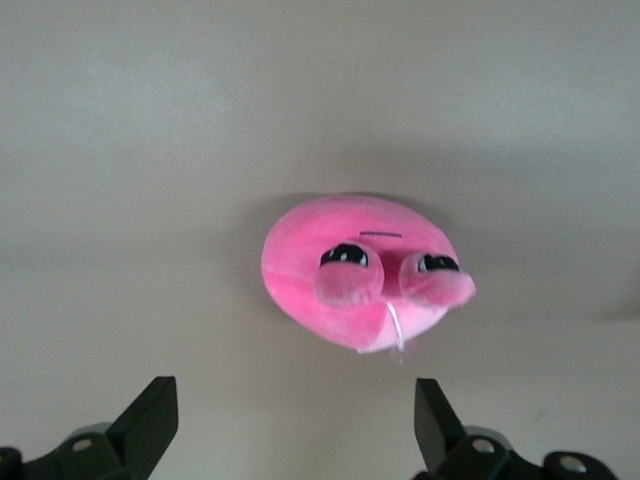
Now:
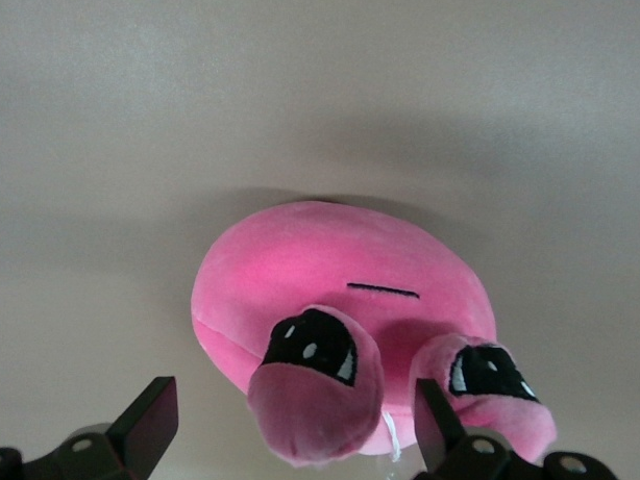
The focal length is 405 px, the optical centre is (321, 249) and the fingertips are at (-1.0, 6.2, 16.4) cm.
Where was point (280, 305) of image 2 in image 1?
[322, 248]
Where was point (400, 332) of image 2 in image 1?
[392, 255]
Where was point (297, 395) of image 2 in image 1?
[339, 274]
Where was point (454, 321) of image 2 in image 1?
[423, 248]
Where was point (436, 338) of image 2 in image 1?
[412, 257]
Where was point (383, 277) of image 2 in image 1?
[379, 227]
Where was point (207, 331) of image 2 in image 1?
[276, 277]
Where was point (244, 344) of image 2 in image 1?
[302, 275]
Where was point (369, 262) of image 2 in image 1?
[371, 220]
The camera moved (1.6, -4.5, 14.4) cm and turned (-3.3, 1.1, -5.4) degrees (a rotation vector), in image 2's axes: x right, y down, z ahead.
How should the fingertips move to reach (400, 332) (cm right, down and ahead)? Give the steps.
Match in image 1: (392, 255)
Lens distortion: small
Corrected for the turn = (392, 255) rotated by (3.3, -1.1, 5.4) degrees = (384, 238)
Disparity in y = 238 - 332 = -94 px
Pixels from centre = 238 - 249 = -11 px
Depth = (focal length * move down - pixels from centre * move ahead) / disparity = (405 * (-4.5) - (-11) * 14.4) / (-94) = (-1822.5 - (-158.4)) / (-94) = -1664.1 / (-94) = 17.7 cm
Right of the camera = (x - centre x) * depth / focal length = (400 - 321) * 17.7 / 405 = 3.5 cm
Down from the camera = (y - centre y) * depth / focal length = (332 - 249) * 17.7 / 405 = 3.6 cm
From the fingertips = (right, down, depth) - fingertips = (3.5, 3.6, 17.7) - (-1.0, 6.2, 16.4) = (4.5, -2.6, 1.3) cm
Would closing now pinch that exact spot? no
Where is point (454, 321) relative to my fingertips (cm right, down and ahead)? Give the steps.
Match in image 1: (423, 248)
Lens distortion: small
Corrected for the turn = (423, 248) rotated by (3.3, -1.1, 5.4) degrees = (416, 234)
Disparity in y = 234 - 321 = -87 px
Pixels from centre = 234 - 249 = -15 px
Depth = (focal length * move down - pixels from centre * move ahead) / disparity = (405 * (-4.5) - (-15) * 14.4) / (-87) = (-1822.5 - (-216)) / (-87) = -1606.5 / (-87) = 18.5 cm
Right of the camera = (x - centre x) * depth / focal length = (454 - 321) * 18.5 / 405 = 6.1 cm
Down from the camera = (y - centre y) * depth / focal length = (321 - 249) * 18.5 / 405 = 3.3 cm
From the fingertips = (right, down, depth) - fingertips = (6.1, 3.3, 18.5) - (-1.0, 6.2, 16.4) = (7.1, -2.9, 2.1) cm
Would closing now pinch that exact spot? no
